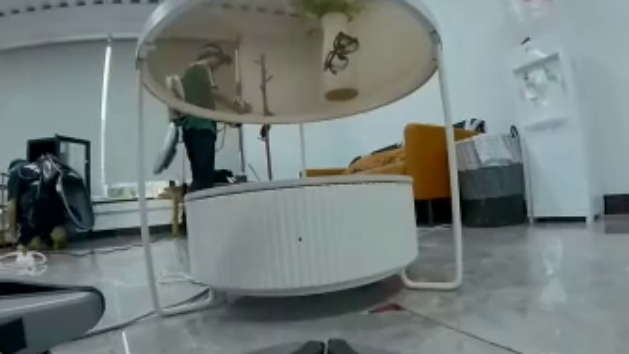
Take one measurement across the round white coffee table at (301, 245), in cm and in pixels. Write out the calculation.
True size ≈ 14.7 cm
Edge pixels: (298, 181), (304, 294)
Size in the image = √((304 - 298)² + (294 - 181)²) = 113 px
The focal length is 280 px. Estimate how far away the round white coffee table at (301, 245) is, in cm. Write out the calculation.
Depth = focal length × true size / size in the image = 280 × 14.7 / 113 = 36.4 cm
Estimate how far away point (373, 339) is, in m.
0.31
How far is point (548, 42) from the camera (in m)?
0.97
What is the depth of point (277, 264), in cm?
36.3
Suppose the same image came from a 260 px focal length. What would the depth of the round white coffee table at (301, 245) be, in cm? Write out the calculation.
Depth = focal length × true size / size in the image = 260 × 14.7 / 113 = 33.8 cm
